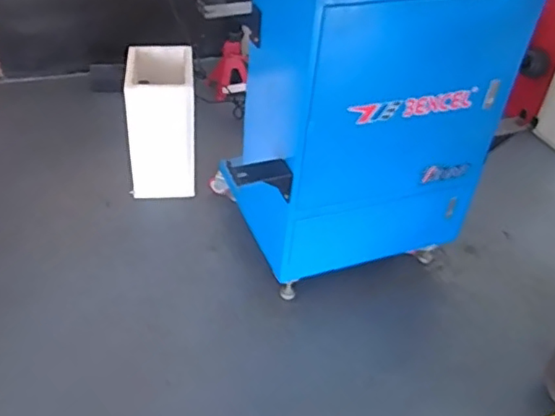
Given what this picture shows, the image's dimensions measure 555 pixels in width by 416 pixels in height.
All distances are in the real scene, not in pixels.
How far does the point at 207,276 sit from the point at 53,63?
1484 mm

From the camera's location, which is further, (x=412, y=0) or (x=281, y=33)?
(x=281, y=33)

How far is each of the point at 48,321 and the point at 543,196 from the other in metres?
1.891

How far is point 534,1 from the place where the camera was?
1.331 m

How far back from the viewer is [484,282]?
190.6 cm

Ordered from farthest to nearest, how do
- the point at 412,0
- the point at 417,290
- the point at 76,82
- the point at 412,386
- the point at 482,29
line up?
the point at 76,82, the point at 417,290, the point at 412,386, the point at 482,29, the point at 412,0

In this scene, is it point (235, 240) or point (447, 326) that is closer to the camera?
point (447, 326)

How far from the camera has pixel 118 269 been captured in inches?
74.36

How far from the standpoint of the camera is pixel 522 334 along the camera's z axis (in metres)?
1.704

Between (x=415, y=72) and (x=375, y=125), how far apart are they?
0.156 metres

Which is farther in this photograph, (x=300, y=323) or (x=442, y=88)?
(x=300, y=323)

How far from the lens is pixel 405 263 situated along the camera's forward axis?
1871 mm

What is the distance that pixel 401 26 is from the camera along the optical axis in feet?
4.183

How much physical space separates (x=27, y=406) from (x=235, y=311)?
619 millimetres

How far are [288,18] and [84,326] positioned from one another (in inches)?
39.15

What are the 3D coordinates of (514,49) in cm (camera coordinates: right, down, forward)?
(57.4, -38.6, 141.6)

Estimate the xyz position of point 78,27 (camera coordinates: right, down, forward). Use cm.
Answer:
(-93.3, -84.5, 263.3)

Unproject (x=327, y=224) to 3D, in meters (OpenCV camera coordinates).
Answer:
(0.138, 0.046, 1.610)

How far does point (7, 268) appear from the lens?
1.801 m

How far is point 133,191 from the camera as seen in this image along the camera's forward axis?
205.7 centimetres

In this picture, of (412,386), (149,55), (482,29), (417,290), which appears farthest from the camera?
(149,55)

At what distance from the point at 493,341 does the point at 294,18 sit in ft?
3.468

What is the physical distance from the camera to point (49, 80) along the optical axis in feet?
8.678
